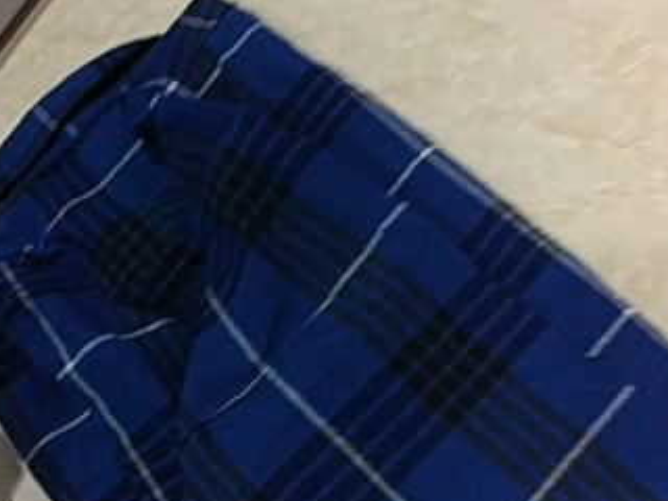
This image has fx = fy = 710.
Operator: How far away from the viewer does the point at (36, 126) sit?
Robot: Around 40.7 cm.
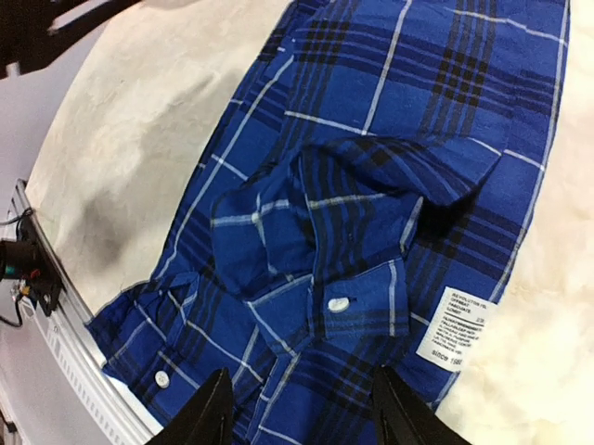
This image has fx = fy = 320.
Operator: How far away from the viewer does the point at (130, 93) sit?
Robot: Around 34.6 cm.
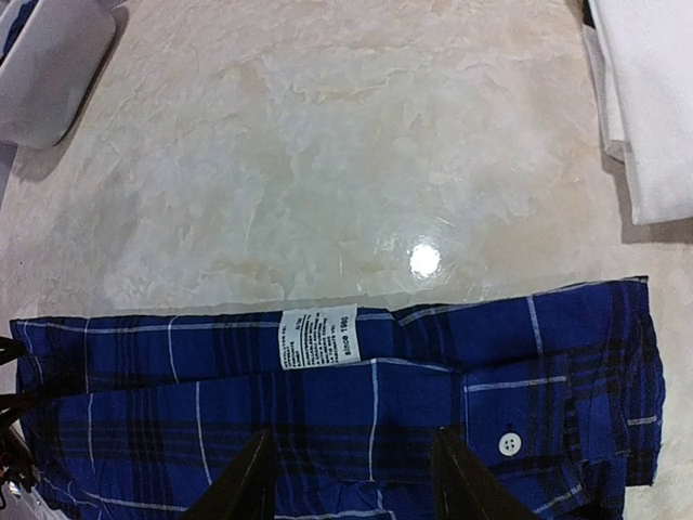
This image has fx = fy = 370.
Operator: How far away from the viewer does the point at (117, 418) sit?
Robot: Around 24.2 cm.
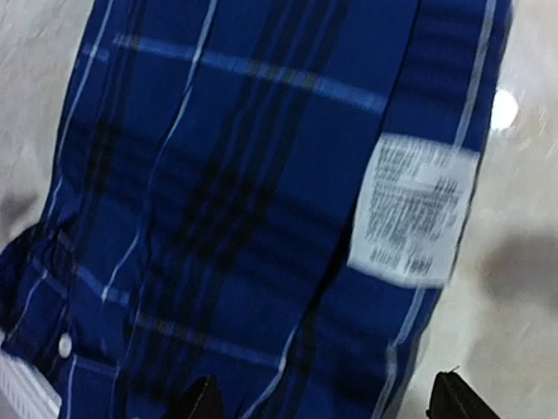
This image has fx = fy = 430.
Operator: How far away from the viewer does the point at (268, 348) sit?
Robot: Around 17.8 cm.
